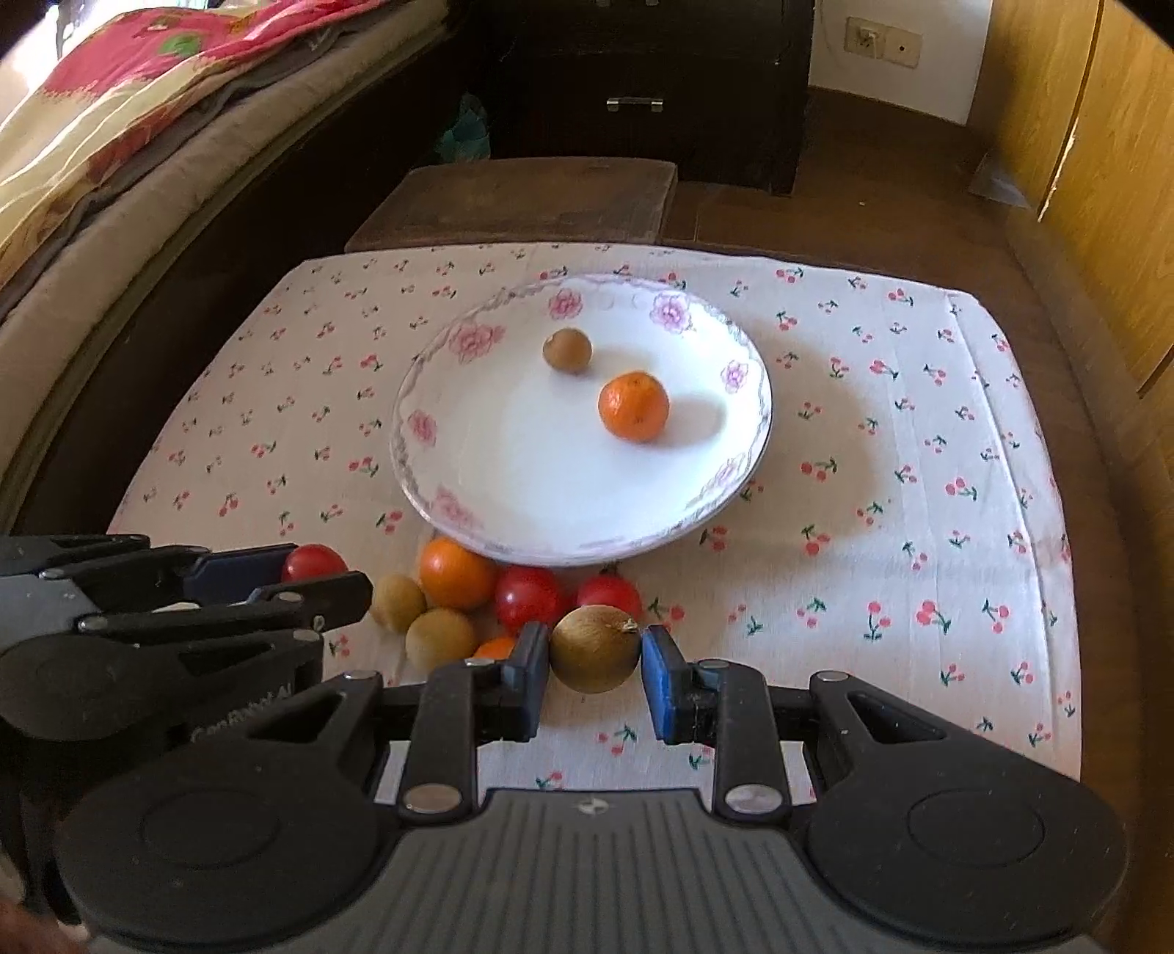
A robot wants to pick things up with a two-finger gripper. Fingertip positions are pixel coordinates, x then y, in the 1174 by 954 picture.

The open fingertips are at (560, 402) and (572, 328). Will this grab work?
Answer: Yes

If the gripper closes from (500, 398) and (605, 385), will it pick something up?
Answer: No

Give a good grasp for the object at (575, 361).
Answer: [[518, 364], [617, 350]]

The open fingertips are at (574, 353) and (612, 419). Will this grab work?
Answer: No

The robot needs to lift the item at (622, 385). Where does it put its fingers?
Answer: [[554, 434], [710, 402]]

